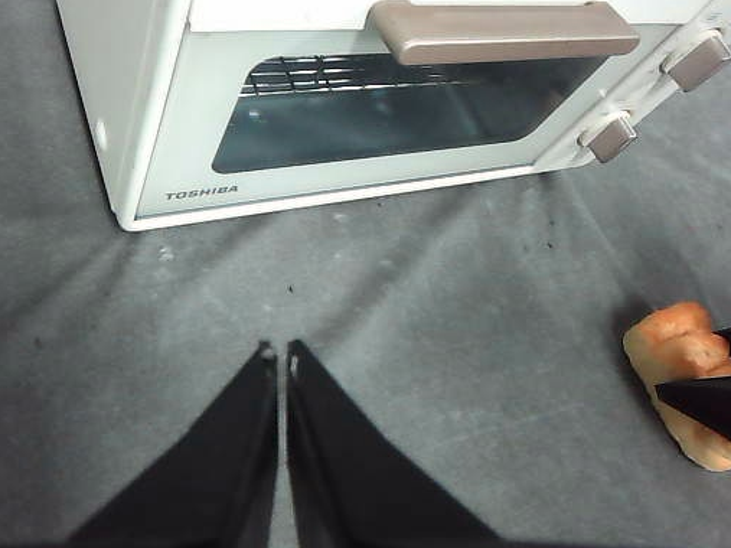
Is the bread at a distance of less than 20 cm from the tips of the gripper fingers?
No
